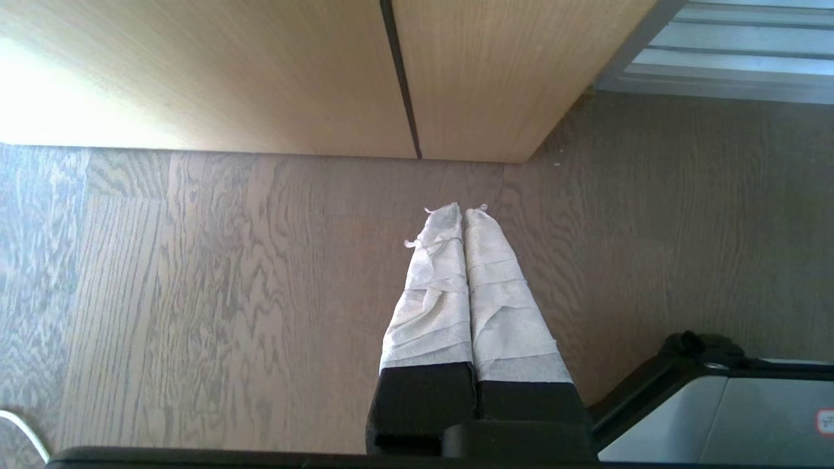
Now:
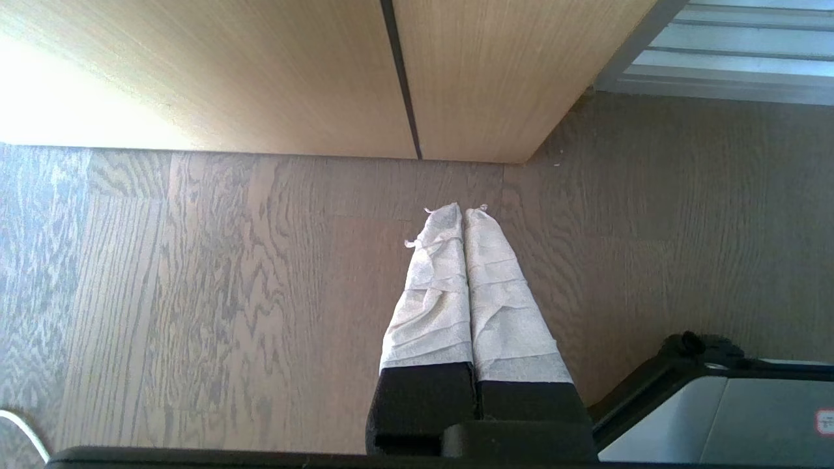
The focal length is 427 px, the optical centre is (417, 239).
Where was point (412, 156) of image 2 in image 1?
[411, 156]
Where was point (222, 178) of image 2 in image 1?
[221, 178]
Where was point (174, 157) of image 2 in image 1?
[174, 157]
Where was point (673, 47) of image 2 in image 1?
[673, 46]
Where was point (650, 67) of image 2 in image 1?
[650, 66]
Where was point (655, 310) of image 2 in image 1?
[655, 309]
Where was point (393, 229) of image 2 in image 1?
[393, 229]
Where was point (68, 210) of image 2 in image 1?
[67, 210]
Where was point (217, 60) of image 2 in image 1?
[215, 60]
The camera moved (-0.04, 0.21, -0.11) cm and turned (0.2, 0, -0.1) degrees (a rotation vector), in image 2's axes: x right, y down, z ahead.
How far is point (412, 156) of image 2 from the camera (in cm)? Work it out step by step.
Same point in image 1: (411, 156)
Lens distortion: small
Corrected for the turn = (411, 156) rotated by (-0.2, 0, 0.1) degrees = (411, 158)
Shift in y = 158 - 156 = 2 px, too small to triangulate
Depth ≈ 64.9 cm
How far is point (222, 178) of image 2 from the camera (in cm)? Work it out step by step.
Same point in image 1: (221, 178)
Lens distortion: small
Corrected for the turn = (221, 178) rotated by (-0.2, 0, 0.1) degrees = (221, 179)
Shift in x = 221 - 222 = -1 px, too small to triangulate
Depth ≈ 69.7 cm
